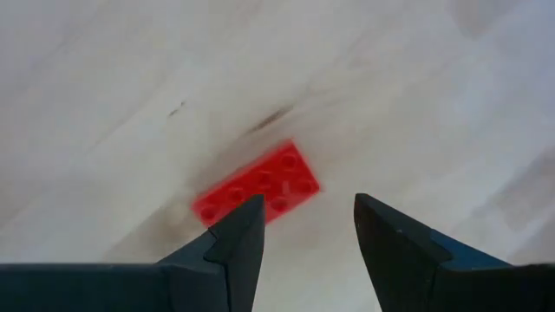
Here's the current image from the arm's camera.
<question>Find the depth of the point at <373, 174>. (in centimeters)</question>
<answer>18.0 centimeters</answer>
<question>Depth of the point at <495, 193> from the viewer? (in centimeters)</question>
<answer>19.6 centimeters</answer>
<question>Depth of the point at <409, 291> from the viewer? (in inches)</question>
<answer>2.4 inches</answer>
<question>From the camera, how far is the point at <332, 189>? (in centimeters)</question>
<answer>17.9 centimeters</answer>
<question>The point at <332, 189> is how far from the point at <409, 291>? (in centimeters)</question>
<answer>11.7 centimeters</answer>
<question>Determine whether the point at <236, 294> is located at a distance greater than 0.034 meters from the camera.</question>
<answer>Yes</answer>
